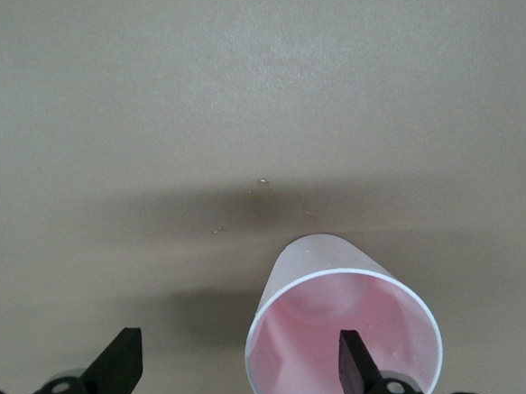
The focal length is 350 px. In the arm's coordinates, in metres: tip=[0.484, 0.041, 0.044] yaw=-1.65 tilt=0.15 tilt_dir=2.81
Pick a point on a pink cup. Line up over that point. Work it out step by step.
Pink cup: pixel (319, 352)
Spot straight below the gripper: (250, 287)
Error right in the image ≈ 0.040 m
Error up in the image ≈ -0.024 m
Image right, in the arm's axes = (cos(yaw), sin(yaw)) = (cos(-1.65), sin(-1.65)) = (-0.079, -0.997)
Image up, in the arm's axes = (-sin(yaw), cos(yaw)) = (0.997, -0.079)
Move = error right · image right + error up · image up = 0.040 · (-0.079, -0.997) + (-0.024) · (0.997, -0.079) = (-0.027, -0.038) m
New position = tip + move = (0.484, 0.041) + (-0.027, -0.038) = (0.457, 0.003) m
Distance to move = √((-0.027)² + (-0.038)²) = 0.047 m
Lined up to begin with (within 0.02 m)? 0.047 ≥ 0.02, so no
